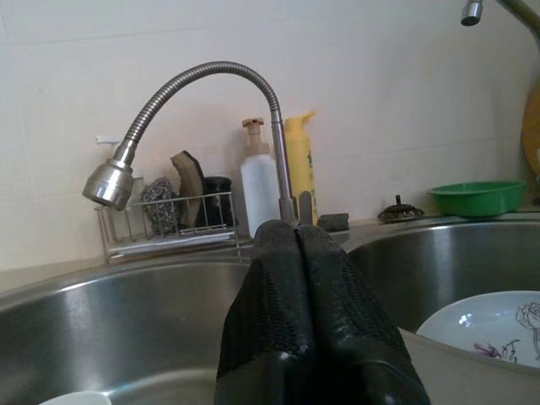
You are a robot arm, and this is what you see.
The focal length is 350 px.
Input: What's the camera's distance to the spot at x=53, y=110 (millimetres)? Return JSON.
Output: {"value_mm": 544}
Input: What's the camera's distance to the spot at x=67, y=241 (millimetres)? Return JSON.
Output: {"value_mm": 565}
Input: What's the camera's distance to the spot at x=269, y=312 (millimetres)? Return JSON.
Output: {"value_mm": 60}
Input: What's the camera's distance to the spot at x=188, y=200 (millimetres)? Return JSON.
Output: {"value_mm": 510}
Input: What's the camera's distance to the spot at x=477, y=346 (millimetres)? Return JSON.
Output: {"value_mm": 358}
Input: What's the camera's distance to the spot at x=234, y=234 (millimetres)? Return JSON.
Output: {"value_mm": 528}
